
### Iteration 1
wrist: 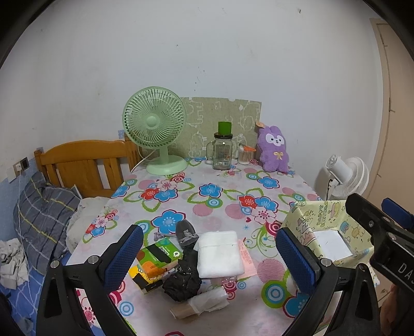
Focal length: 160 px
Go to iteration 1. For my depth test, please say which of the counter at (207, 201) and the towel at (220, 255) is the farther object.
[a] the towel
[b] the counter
[b] the counter

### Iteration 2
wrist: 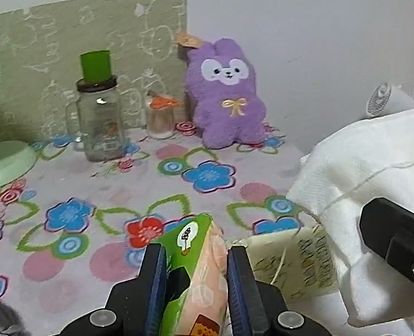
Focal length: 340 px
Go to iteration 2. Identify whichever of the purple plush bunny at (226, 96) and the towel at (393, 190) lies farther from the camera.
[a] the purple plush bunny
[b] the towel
[a] the purple plush bunny

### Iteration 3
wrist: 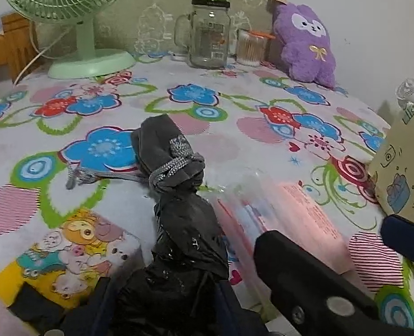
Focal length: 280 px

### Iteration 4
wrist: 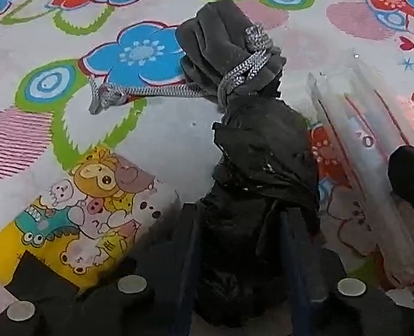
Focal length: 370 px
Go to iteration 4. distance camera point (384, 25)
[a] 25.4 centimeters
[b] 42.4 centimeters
[a] 25.4 centimeters
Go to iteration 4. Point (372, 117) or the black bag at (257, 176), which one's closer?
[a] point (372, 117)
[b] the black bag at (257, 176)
[b] the black bag at (257, 176)
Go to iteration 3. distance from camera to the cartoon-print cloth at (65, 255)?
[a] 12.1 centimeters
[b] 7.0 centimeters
[a] 12.1 centimeters
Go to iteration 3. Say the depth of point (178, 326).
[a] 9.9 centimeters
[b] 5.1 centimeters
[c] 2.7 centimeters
[a] 9.9 centimeters
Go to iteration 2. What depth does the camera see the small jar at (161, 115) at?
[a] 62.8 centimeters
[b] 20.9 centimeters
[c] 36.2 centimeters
[a] 62.8 centimeters
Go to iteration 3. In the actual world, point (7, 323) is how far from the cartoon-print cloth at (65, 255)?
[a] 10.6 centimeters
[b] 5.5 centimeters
[b] 5.5 centimeters
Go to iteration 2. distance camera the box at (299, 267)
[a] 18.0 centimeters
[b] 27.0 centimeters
[b] 27.0 centimeters
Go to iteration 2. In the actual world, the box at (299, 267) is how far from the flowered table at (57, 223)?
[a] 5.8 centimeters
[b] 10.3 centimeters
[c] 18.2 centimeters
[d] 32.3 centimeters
[d] 32.3 centimeters
